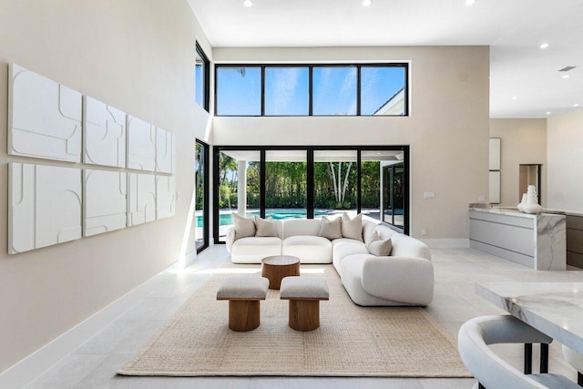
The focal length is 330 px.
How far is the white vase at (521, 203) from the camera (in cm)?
571.9
